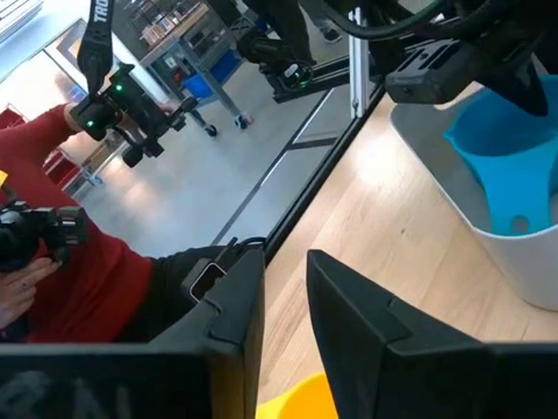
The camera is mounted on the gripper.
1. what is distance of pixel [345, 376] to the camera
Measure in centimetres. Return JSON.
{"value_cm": 7.9}
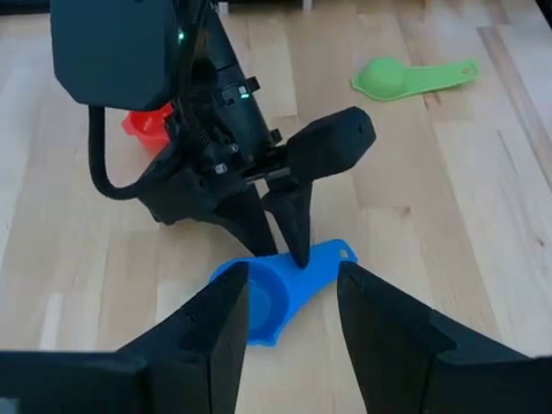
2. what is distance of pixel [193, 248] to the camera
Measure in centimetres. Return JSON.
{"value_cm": 33.3}
